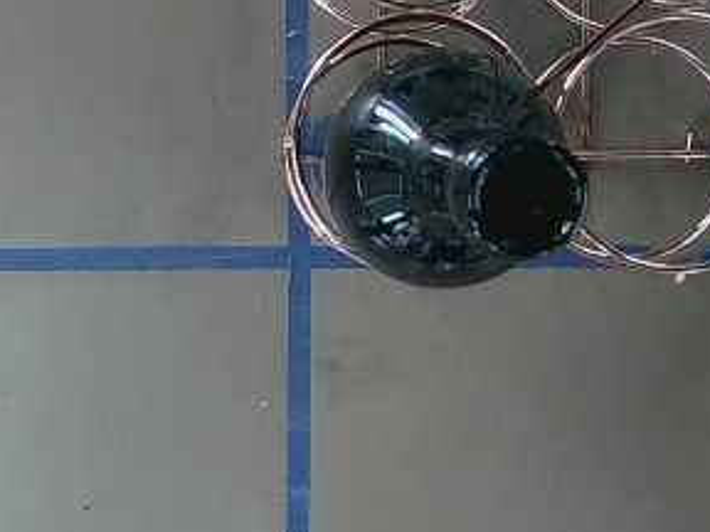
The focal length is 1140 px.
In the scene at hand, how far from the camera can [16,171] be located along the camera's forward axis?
48.0 centimetres

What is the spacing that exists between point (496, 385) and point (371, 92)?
0.660ft

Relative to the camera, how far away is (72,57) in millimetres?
479

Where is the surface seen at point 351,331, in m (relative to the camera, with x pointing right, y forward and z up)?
(-0.002, 0.496, -0.028)

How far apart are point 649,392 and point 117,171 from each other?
251 mm

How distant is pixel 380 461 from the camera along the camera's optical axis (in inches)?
19.70

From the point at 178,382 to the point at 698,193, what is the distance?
0.240 metres

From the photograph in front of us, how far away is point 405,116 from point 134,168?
0.195 meters

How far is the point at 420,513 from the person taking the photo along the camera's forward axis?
503 mm

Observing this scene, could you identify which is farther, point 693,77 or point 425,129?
point 693,77

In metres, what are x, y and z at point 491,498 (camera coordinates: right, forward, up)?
(0.060, 0.505, -0.102)

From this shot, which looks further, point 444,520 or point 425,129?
point 444,520

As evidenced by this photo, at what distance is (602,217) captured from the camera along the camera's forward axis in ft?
1.645

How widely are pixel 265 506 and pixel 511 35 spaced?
0.756 ft

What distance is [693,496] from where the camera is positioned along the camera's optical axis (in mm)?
512

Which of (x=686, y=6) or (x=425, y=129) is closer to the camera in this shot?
(x=425, y=129)

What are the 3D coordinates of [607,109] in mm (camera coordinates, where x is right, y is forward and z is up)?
(108, 498, 67)

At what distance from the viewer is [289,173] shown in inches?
18.31

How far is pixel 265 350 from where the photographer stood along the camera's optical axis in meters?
0.493

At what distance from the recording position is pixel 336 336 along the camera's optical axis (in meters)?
0.495

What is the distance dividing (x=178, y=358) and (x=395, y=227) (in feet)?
0.644
